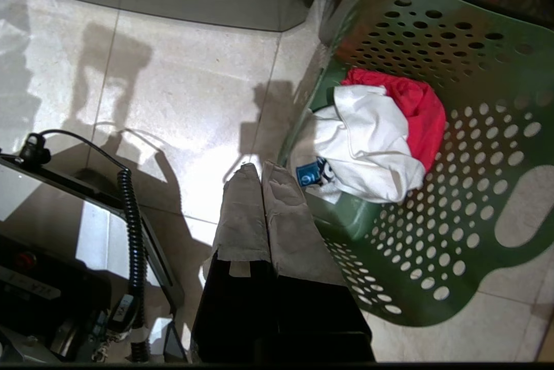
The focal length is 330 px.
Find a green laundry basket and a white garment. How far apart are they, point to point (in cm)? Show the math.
Green laundry basket: at (417, 248), depth ≈ 55.8 cm
White garment: at (355, 131), depth ≈ 57.5 cm
Offset in the image plane ≈ 22.4 cm
Depth offset = 57.5 − 55.8 = 1.7 cm
Total distance = √(offset in the image plane² + depth offset²) = √(22.4² + 1.7²) = 22.5 cm
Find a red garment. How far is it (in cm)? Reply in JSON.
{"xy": [412, 94], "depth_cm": 56.5}
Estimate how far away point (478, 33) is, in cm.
38.6
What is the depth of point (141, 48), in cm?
70.1
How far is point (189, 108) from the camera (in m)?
0.711
